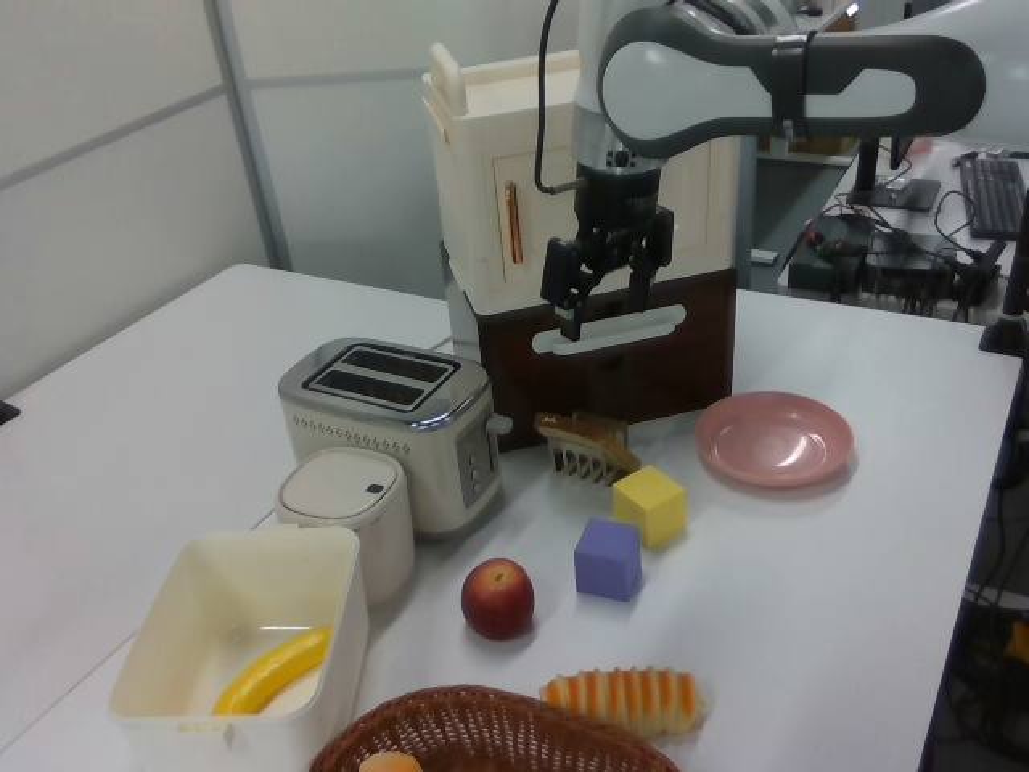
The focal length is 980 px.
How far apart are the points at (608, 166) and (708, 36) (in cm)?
18.2
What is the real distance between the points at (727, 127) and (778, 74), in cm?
5.0
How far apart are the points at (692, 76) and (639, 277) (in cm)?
32.3
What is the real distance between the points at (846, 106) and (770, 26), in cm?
14.2
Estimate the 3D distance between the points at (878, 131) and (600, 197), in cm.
28.0
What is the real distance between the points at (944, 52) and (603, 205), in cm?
32.7
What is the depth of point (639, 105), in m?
0.683
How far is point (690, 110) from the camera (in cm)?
67.1
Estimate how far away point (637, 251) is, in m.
0.916
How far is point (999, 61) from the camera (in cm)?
58.7
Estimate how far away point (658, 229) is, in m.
0.939
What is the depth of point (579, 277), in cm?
90.5
